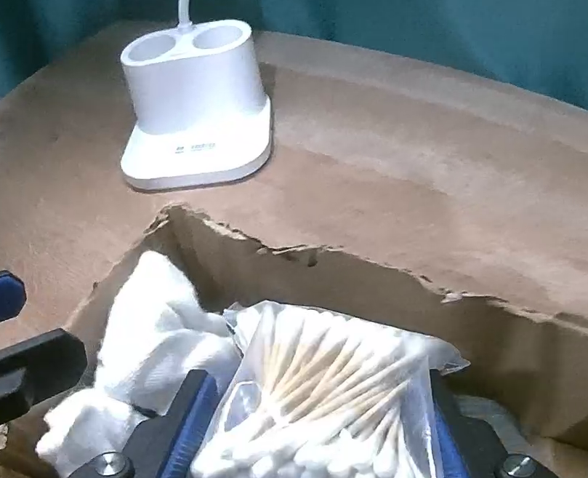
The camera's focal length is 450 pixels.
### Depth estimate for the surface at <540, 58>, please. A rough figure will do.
Approx. 12 inches.

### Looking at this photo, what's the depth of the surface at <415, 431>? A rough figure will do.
Approx. 4 inches.

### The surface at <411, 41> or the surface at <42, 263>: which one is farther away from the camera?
The surface at <411, 41>.

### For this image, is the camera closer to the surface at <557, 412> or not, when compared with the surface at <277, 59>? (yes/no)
Yes.

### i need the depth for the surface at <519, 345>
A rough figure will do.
Approx. 5 inches.

